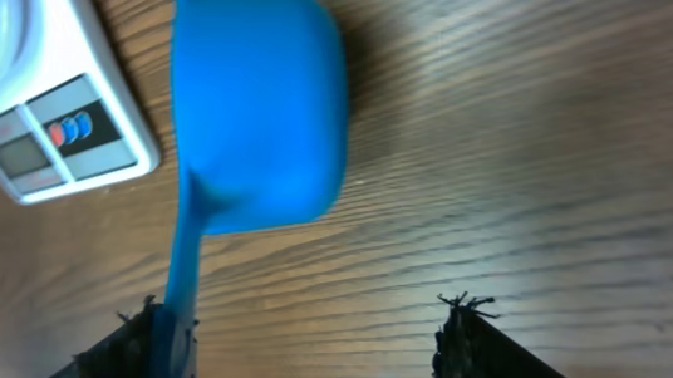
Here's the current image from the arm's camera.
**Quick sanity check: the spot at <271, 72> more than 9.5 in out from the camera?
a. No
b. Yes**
a

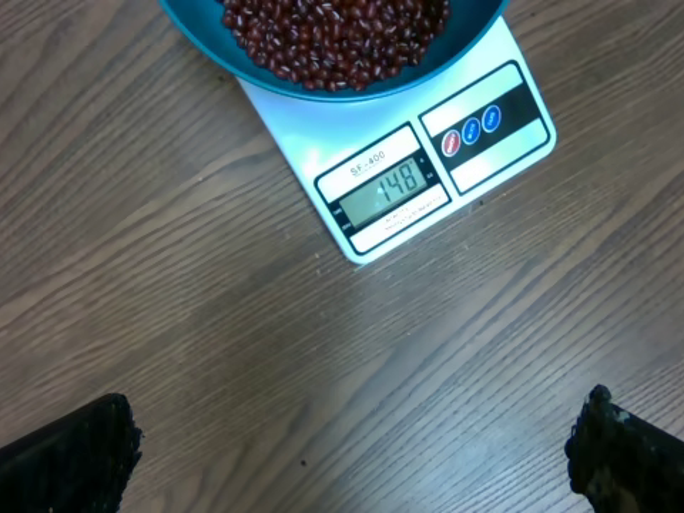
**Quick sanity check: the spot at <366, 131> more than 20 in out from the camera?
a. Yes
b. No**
b

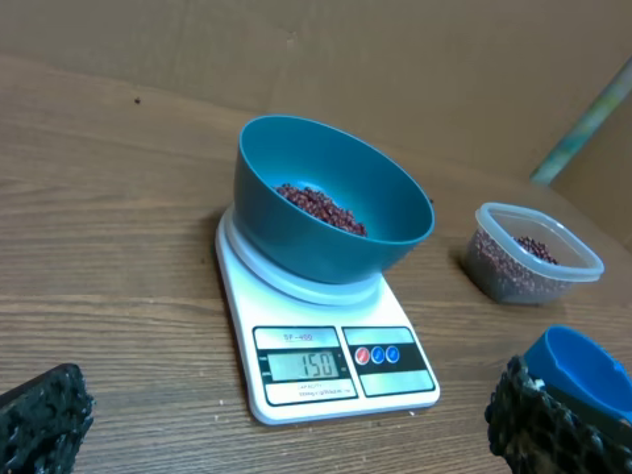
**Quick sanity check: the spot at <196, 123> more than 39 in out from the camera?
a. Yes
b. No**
b

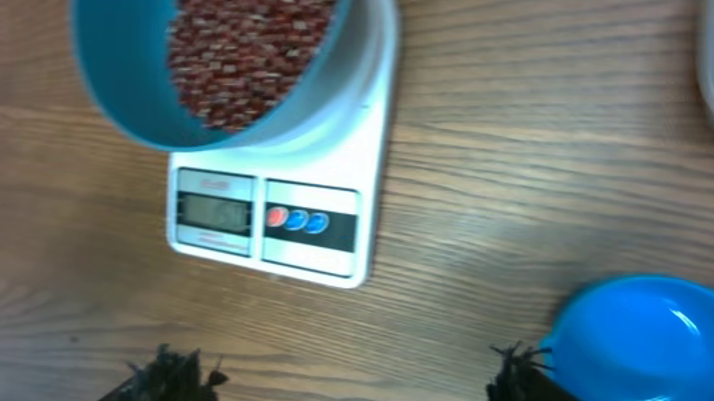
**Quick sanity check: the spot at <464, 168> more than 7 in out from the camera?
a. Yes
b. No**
a

